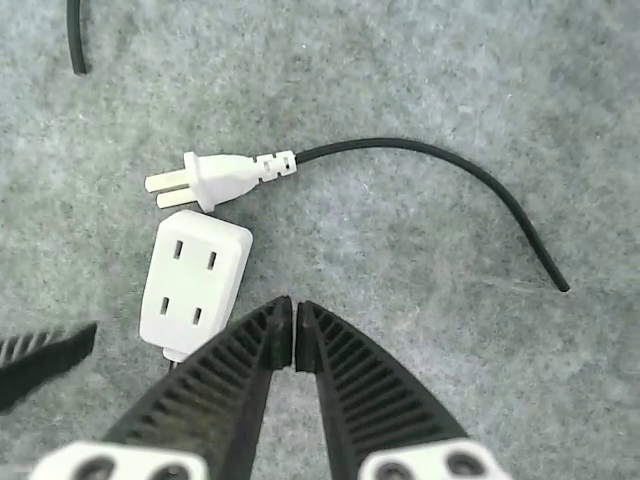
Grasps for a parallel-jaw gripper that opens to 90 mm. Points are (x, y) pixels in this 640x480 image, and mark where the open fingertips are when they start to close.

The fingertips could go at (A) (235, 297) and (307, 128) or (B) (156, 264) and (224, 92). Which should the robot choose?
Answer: B

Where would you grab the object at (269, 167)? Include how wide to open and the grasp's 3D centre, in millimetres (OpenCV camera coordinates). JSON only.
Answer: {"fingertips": [[196, 261], [227, 98]], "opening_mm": 63, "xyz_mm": [-45, -23, 173]}

